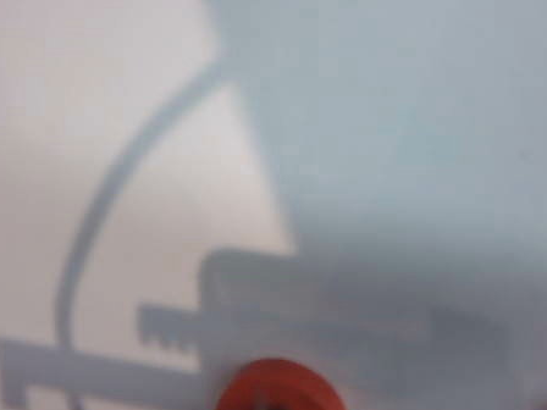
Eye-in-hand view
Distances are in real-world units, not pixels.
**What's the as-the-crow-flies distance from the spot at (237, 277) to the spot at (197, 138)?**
2.5 cm

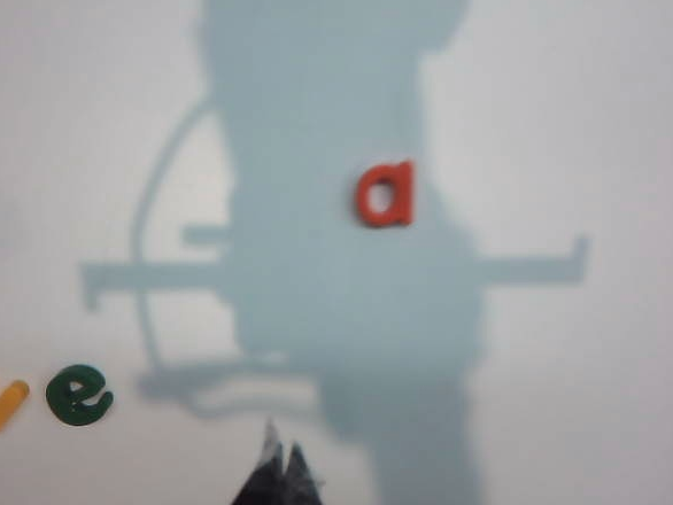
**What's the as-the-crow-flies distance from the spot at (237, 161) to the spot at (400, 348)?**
9.9 cm

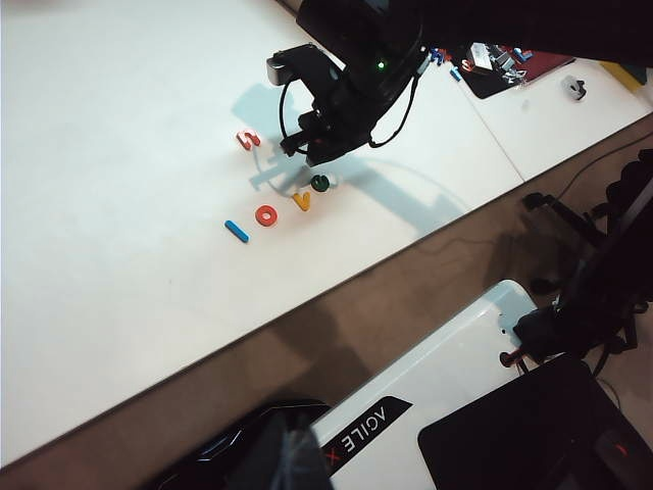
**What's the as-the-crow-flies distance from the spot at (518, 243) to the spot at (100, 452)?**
160.2 cm

